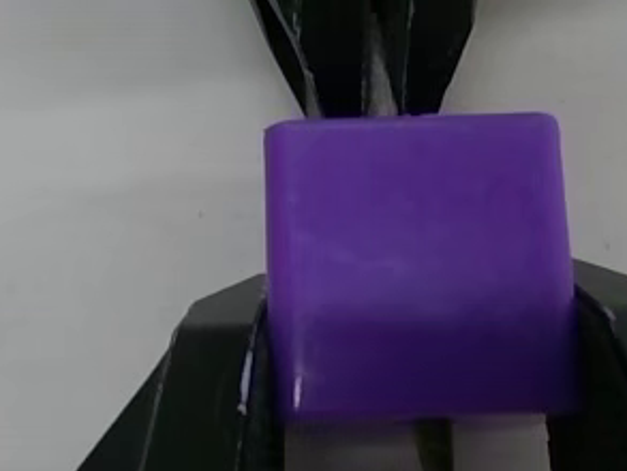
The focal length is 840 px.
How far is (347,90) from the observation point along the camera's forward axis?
9.1 cm

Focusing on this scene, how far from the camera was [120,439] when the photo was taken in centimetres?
6.8

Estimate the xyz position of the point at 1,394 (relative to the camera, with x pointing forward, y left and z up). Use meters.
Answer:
(0.100, 0.037, -0.019)

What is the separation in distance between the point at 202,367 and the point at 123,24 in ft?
0.208

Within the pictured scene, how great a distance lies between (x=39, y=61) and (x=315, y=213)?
0.055 meters

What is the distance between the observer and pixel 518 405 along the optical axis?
0.075 metres

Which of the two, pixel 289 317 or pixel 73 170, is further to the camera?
pixel 73 170

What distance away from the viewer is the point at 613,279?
8.5 centimetres

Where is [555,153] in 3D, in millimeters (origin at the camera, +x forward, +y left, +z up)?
(82, -24, 8)

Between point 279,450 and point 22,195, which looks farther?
point 22,195

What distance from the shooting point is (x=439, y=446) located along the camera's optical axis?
0.091m

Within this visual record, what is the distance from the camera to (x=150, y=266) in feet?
0.346

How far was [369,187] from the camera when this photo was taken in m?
0.080

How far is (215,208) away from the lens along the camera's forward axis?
0.108 meters

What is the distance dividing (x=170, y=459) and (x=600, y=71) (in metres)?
0.082

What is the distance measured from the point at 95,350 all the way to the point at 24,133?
0.102ft

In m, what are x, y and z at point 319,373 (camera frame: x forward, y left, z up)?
(0.076, -0.001, -0.012)

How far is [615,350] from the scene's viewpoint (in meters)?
0.070

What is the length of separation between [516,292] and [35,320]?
0.194 feet

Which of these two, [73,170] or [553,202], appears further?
[73,170]

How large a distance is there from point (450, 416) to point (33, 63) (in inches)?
2.96
